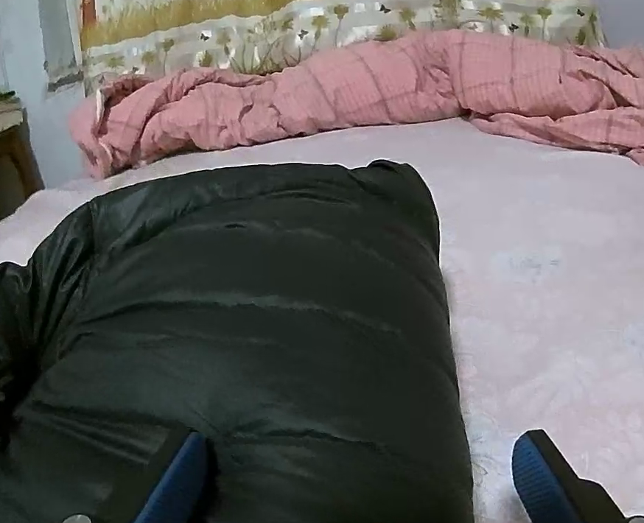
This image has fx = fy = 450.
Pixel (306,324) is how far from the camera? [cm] Approximately 14.5 cm.
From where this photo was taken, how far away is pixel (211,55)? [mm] Pixel (211,55) sits about 1234 mm away.
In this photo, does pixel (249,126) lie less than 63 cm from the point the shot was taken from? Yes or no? no
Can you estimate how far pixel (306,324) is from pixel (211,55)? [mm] Just about 1305 mm.
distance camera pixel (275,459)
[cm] Its depth is about 10.7 cm.
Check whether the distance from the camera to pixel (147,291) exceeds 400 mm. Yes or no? no
